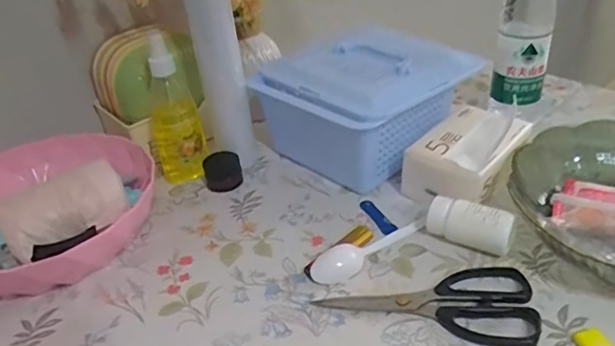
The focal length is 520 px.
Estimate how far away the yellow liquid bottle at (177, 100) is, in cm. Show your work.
Edges: (152, 33), (189, 180)
Actual size ≈ 18.0 cm
Apparent size = √((189 − 152)² + (180 − 33)²) = 152 px
Distance from the camera = focal length × actual size ÷ apparent size = 520 × 18.0 ÷ 152 = 61.6 cm
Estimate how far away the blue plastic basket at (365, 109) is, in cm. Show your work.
Edges: (247, 83), (485, 61)
Actual size ≈ 29.5 cm
Apparent size = √((485 − 247)² + (83 − 61)²) = 239 px
Distance from the camera = focal length × actual size ÷ apparent size = 520 × 29.5 ÷ 239 = 64.2 cm
